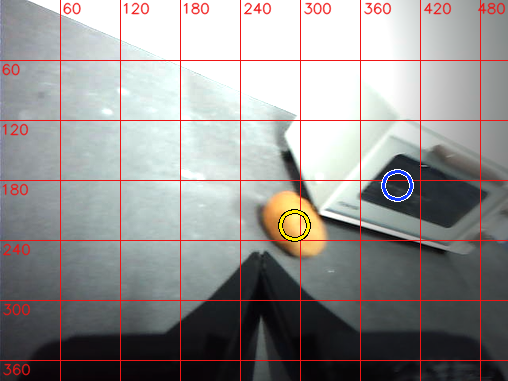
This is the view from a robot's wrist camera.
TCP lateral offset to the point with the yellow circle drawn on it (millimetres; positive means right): +41
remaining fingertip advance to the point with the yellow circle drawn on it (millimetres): 291
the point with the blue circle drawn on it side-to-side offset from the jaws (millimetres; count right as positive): +193
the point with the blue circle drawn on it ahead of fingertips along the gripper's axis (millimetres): 376
